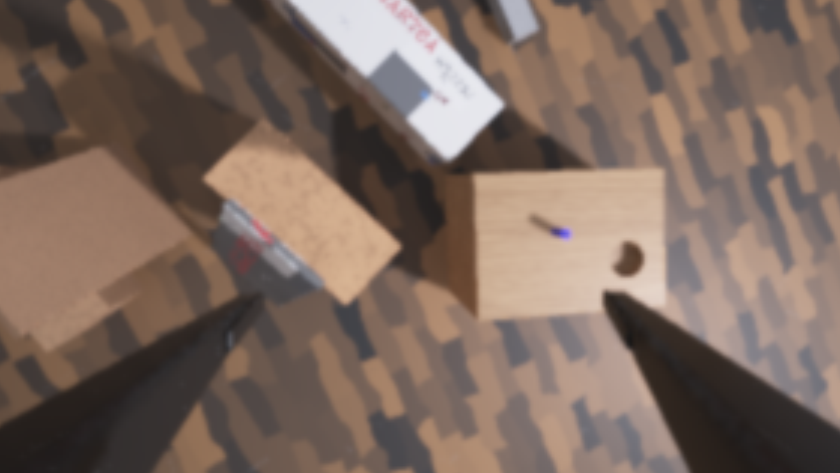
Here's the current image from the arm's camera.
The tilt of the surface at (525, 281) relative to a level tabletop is 0 degrees.
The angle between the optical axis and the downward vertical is 9 degrees.
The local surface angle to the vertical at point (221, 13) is 90 degrees.
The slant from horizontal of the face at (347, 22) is 0 degrees.
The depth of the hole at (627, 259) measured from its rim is 0.4 inches.
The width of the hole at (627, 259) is 0.7 inches.
